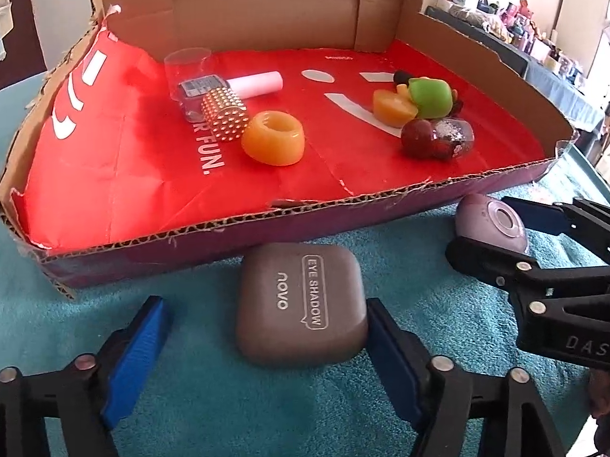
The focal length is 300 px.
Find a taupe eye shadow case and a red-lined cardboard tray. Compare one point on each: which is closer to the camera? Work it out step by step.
Taupe eye shadow case: pixel (301, 304), depth ≈ 10.2 cm
Red-lined cardboard tray: pixel (178, 186), depth ≈ 15.4 cm
Depths: 10.2 < 15.4
Answer: taupe eye shadow case
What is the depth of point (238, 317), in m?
0.102
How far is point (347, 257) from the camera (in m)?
0.115
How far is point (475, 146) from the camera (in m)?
0.202
